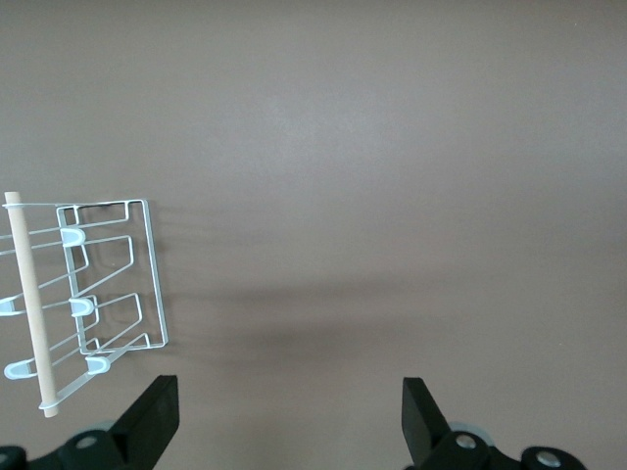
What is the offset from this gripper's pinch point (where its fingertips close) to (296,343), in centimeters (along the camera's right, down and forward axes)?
(-2.1, 9.8, 42.0)

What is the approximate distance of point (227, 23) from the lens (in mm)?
525

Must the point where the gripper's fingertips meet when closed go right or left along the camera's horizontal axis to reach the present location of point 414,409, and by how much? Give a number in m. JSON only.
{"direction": "right", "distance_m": 0.044}

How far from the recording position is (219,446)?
0.607 meters

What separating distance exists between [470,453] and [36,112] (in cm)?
67.2

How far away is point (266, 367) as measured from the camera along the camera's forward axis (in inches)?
23.21

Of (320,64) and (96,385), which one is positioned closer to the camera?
(320,64)

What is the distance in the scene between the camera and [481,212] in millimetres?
556

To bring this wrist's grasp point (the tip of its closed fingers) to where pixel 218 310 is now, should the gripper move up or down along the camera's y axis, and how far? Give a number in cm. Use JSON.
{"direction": "down", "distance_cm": 4.7}

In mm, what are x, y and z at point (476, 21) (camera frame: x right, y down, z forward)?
(222, -303, 522)

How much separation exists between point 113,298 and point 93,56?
0.352m

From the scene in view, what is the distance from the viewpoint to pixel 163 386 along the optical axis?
144 mm

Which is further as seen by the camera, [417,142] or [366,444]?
[366,444]

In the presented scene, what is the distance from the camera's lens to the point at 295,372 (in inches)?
23.23

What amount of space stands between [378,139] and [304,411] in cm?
43.3

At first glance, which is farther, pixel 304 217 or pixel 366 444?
pixel 366 444

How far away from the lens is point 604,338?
0.579 meters

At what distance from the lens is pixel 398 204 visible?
1.822 feet

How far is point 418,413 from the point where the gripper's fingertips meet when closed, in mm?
61

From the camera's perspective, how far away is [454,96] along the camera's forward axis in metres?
0.535

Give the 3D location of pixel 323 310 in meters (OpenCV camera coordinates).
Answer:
(0.011, 0.109, 0.577)

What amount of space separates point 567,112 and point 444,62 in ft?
0.628

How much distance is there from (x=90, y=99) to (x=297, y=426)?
0.582 metres

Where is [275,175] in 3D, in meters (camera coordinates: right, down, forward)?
(-0.059, -0.092, 0.552)

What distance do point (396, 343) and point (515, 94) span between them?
402mm
